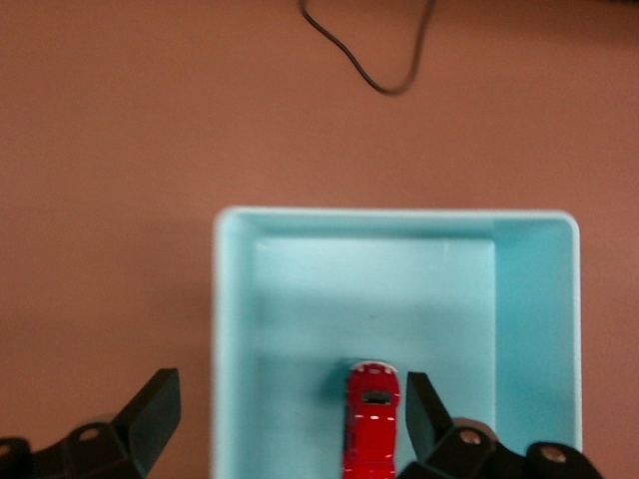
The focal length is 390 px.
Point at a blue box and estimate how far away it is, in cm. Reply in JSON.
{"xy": [460, 296], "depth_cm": 35.5}
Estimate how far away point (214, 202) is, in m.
0.351
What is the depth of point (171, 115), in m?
0.353
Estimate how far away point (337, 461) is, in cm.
34.6
